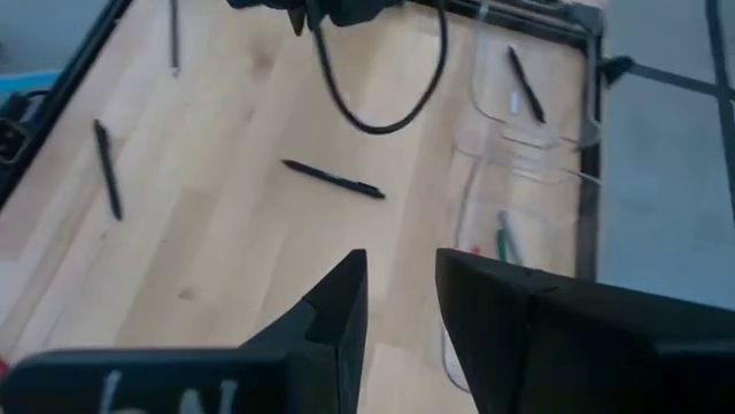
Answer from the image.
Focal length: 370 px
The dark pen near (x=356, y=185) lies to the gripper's left.
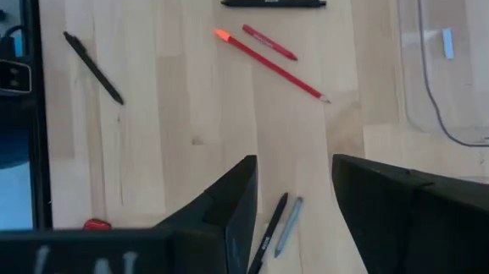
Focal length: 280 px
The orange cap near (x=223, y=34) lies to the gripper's left.
